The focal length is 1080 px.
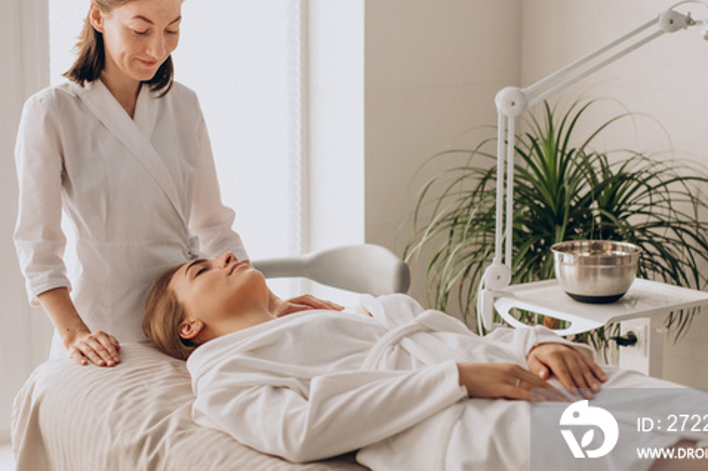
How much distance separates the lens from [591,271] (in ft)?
8.25

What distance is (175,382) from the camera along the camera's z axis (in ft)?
6.65

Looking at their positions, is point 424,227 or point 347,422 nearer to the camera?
point 347,422

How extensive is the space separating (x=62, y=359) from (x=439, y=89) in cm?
177

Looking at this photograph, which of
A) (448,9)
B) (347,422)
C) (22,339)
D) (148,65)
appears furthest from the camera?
(448,9)

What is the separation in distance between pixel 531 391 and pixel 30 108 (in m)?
1.15

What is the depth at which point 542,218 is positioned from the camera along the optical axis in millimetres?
2996

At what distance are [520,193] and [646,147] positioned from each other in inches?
22.6

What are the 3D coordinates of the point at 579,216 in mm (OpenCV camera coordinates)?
(619, -51, 3006)

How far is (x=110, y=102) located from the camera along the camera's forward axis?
7.32 ft

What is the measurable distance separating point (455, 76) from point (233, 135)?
0.76 meters

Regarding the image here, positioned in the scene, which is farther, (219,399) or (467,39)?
(467,39)

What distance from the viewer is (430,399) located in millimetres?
1698

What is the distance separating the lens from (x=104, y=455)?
74.7 inches

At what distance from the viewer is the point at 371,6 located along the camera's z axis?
3.30 metres

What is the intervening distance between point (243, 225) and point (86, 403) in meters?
1.50

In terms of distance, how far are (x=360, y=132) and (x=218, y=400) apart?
1651 millimetres

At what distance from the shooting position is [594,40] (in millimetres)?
3436

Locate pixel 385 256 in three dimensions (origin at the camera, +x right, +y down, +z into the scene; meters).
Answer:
(0.08, 0.05, 2.66)

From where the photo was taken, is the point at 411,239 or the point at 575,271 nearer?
the point at 575,271

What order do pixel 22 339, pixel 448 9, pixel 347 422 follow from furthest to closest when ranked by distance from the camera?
1. pixel 448 9
2. pixel 22 339
3. pixel 347 422

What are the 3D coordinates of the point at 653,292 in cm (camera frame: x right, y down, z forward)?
(73, 14, 269)

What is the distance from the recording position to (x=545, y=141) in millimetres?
2953
